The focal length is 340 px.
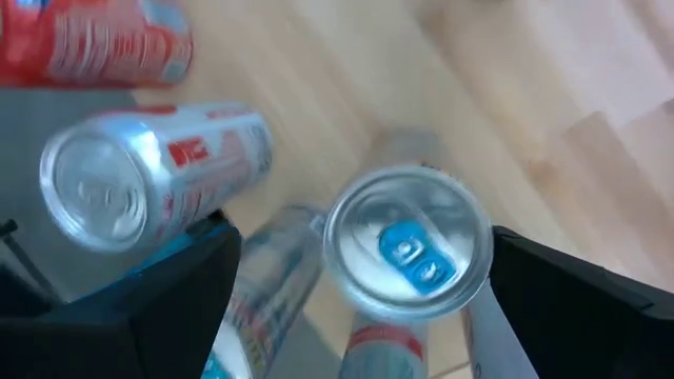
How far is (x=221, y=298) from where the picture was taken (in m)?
0.093

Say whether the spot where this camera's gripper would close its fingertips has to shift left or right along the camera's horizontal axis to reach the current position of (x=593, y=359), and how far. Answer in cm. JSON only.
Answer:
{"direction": "right", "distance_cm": 4.1}

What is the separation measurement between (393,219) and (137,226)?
0.112 meters

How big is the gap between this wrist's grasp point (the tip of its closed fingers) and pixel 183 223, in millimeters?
98

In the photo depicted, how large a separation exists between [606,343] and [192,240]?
28.2 cm

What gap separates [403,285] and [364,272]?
0.012 metres

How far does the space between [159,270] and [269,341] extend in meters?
0.088

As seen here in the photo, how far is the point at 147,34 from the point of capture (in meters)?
0.198

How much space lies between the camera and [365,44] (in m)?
0.221

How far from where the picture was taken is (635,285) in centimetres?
6.7

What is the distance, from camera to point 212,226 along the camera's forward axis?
282 mm

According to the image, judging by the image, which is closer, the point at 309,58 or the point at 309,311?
the point at 309,58

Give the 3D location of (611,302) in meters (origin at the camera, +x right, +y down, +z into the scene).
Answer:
(0.052, 0.021, 0.062)

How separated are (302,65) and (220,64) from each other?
2.43 inches

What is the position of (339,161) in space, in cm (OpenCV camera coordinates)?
(0.5, -2.1, 24.6)

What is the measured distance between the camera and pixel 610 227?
10.23 inches

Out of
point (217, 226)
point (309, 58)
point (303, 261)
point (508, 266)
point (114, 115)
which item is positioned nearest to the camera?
point (508, 266)

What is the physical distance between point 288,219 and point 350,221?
0.437 feet

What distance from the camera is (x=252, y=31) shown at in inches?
9.22

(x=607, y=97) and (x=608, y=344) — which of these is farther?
(x=607, y=97)

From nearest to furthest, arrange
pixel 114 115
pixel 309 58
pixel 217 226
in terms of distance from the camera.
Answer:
pixel 114 115
pixel 309 58
pixel 217 226

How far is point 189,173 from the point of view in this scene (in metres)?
0.154

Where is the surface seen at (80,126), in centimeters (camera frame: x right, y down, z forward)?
(-10.3, -2.6, 13.9)

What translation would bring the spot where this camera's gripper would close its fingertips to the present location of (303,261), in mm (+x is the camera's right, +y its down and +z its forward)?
(-28, 24, 93)

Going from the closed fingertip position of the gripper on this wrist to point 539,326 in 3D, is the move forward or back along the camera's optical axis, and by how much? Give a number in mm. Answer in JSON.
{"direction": "back", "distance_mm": 28}

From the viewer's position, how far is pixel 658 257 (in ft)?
0.847
